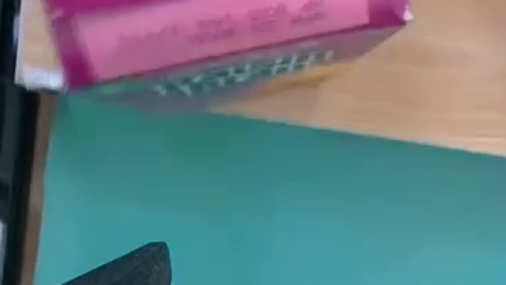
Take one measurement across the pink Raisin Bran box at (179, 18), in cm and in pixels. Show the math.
Real size ~ 6.9 cm
Edges: (48, 18), (410, 18)
Apparent size = 410 - 48 = 362 px
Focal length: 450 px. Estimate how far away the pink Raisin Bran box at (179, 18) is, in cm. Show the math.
Distance from the camera = focal length * real size / apparent size = 450 * 6.9 / 362 = 8.6 cm
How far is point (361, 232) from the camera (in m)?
0.271
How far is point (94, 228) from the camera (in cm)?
25.1
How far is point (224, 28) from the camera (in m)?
0.086
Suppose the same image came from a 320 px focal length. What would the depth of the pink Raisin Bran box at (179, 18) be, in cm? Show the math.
Distance from the camera = focal length * real size / apparent size = 320 * 6.9 / 362 = 6.1 cm
